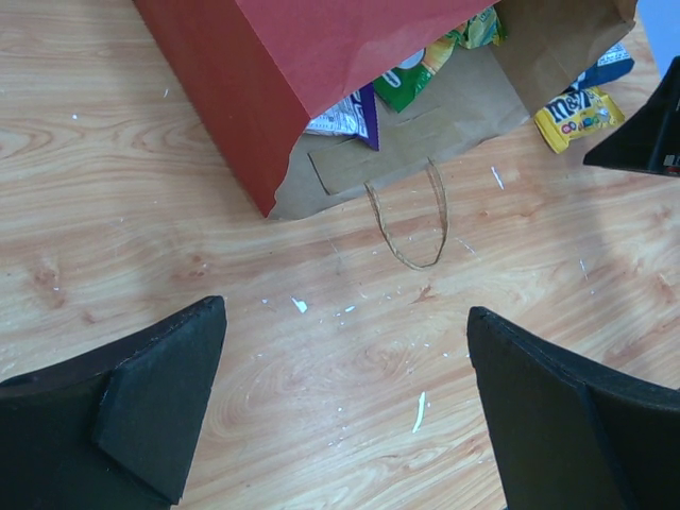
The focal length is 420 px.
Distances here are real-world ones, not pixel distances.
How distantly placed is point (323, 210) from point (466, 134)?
0.562 feet

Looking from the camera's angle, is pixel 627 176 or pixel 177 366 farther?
pixel 627 176

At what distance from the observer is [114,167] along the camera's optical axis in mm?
290

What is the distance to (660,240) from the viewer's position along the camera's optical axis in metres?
0.531

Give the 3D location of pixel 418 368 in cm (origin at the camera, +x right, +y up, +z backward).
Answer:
(6.2, -9.4, -35.8)

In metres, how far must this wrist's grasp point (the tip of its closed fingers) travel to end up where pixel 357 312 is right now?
0.197

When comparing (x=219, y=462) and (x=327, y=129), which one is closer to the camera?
(x=219, y=462)

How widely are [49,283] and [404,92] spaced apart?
321mm

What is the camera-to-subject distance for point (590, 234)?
1.570 ft

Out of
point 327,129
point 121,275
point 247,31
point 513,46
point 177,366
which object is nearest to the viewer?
point 177,366

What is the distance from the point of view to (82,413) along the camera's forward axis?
2.78 inches

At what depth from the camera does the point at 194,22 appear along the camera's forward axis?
0.232 meters

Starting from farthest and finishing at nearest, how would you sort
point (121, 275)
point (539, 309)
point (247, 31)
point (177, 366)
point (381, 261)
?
point (539, 309), point (381, 261), point (121, 275), point (247, 31), point (177, 366)

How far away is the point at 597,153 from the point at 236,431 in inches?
17.37

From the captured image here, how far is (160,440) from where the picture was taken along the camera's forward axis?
0.101 metres

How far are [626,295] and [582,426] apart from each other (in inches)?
19.70

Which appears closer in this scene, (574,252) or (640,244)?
(574,252)

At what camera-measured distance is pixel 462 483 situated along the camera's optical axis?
355 mm

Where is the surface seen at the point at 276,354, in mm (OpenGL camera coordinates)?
(-53, -72, -312)

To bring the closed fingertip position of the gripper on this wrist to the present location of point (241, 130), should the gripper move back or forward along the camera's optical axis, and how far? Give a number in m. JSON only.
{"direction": "forward", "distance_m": 0.103}

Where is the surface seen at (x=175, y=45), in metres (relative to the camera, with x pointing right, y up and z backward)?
(-0.116, 0.145, -0.278)

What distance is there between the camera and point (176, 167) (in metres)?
0.307

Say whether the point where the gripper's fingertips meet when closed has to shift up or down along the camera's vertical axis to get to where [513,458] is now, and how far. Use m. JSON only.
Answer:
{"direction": "down", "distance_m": 0.033}

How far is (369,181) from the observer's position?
0.369m

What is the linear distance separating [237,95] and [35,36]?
6.85 inches

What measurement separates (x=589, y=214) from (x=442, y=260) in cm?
22.5

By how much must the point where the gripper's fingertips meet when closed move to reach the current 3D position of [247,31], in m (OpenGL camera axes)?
(-0.045, 0.123, -0.040)
